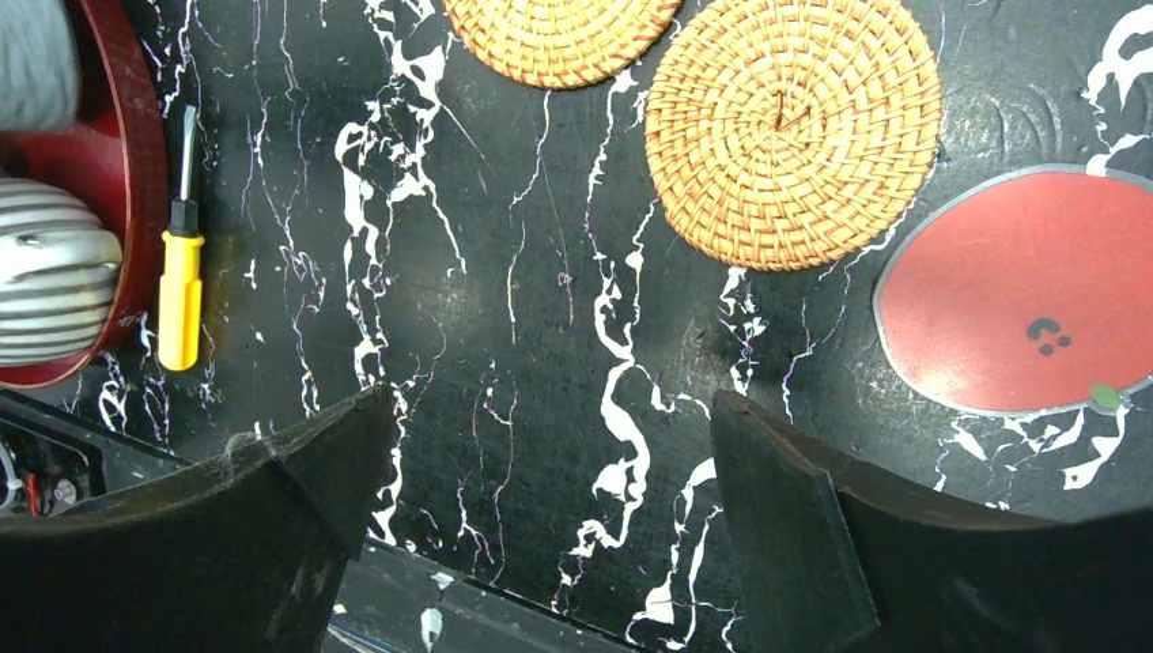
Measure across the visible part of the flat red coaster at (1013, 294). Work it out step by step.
Actual span: about 7.9 cm
Edges: (1013, 174), (1013, 414)
Span in pixels = 414 - 174 = 240 px
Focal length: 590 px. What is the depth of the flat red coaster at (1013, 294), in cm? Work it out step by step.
Distance = focal length * actual span / span in pixels = 590 * 7.9 / 240 = 19.4 cm
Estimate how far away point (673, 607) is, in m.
0.263
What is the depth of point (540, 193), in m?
0.246
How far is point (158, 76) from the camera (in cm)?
31.3
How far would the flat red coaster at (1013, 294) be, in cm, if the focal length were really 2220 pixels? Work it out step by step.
Distance = focal length * actual span / span in pixels = 2220 * 7.9 / 240 = 73.1 cm
